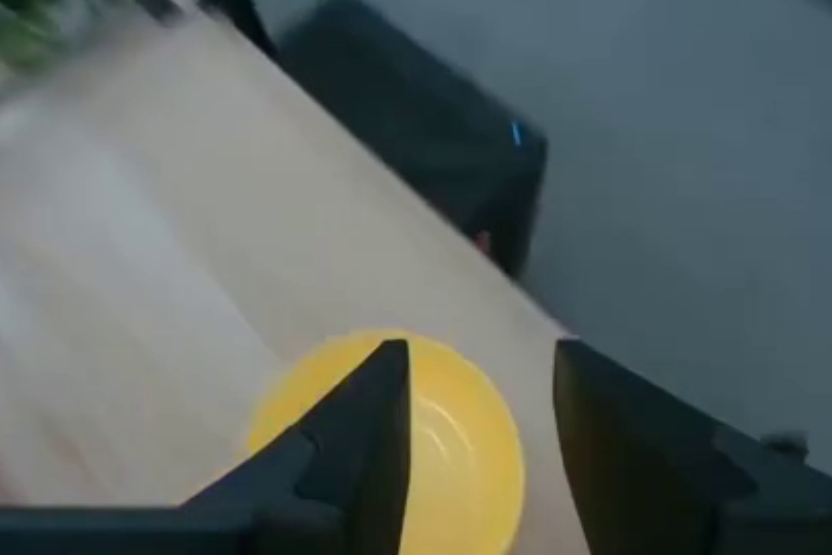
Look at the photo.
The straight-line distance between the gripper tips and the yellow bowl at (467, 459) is 17.4 cm.
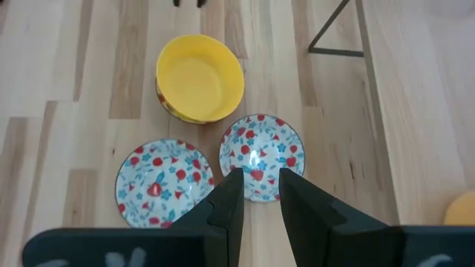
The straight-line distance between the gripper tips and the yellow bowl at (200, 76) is 27.9 cm.
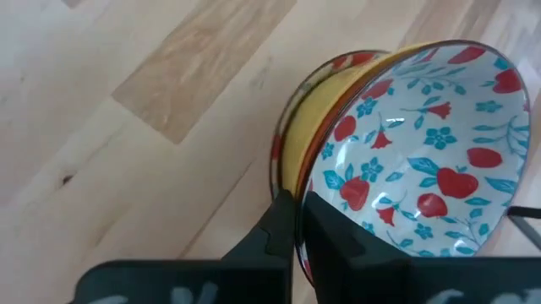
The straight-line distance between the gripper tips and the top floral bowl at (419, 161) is 8.1 cm.
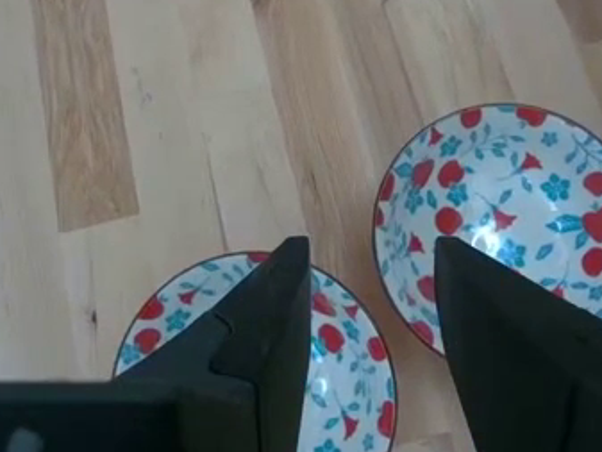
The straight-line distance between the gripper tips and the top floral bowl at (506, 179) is 20.7 cm.
